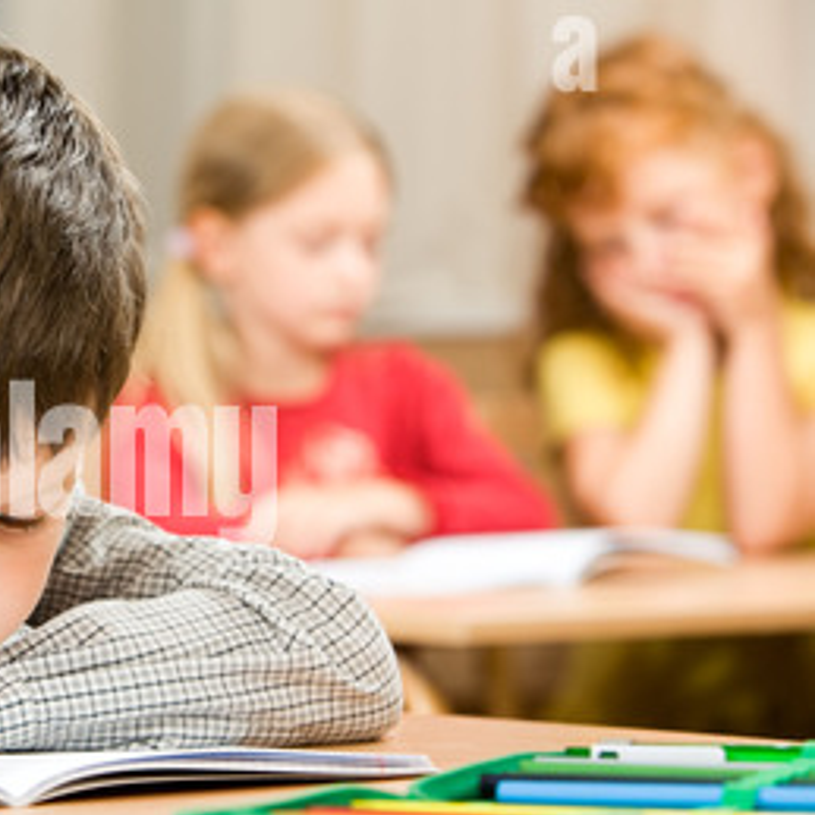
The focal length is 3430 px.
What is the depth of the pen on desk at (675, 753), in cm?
106.5
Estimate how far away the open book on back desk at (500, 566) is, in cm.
266.6
